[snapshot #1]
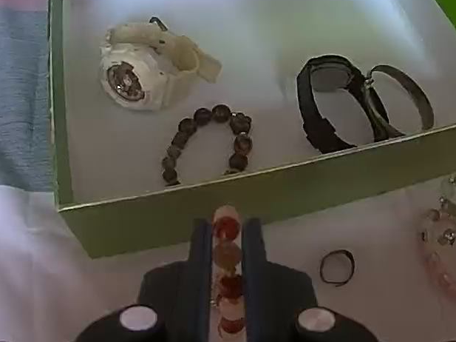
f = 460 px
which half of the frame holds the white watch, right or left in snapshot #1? Left.
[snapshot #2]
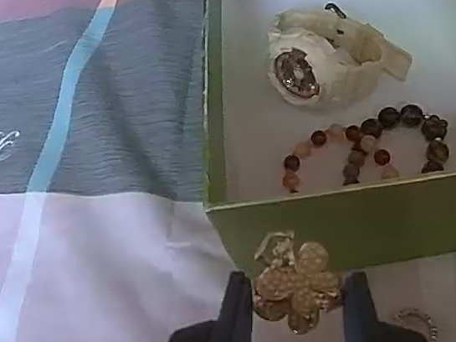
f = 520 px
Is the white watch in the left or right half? Right.
